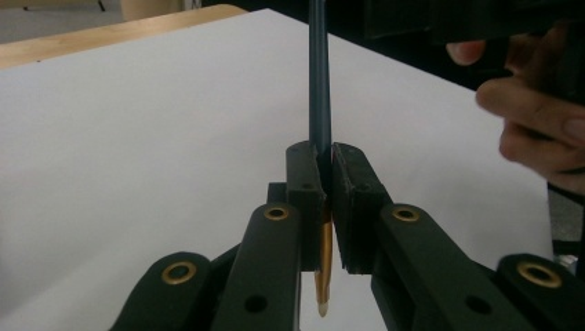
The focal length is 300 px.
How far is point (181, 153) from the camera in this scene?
0.823 ft

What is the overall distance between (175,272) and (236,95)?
0.294 meters

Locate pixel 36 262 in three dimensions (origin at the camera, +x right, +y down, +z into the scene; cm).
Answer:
(-14.3, 5.4, 16.6)

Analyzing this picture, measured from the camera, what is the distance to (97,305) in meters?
0.157

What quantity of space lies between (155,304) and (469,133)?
40.2cm

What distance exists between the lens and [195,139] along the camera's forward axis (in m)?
0.267

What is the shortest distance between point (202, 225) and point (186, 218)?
12mm

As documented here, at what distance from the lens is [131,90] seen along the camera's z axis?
0.996 ft

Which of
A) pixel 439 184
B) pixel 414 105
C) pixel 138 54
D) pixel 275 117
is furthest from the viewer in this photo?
pixel 414 105

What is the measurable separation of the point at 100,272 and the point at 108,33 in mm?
388

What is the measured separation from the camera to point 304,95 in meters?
0.360

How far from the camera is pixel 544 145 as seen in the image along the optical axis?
16.6cm

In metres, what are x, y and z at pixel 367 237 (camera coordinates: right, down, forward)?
(0.019, 0.019, 0.078)

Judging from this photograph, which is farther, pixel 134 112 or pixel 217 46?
pixel 217 46

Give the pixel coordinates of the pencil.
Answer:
(319,83)

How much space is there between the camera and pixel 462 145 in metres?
0.343

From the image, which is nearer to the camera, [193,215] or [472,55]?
[472,55]

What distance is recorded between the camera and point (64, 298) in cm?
15.6
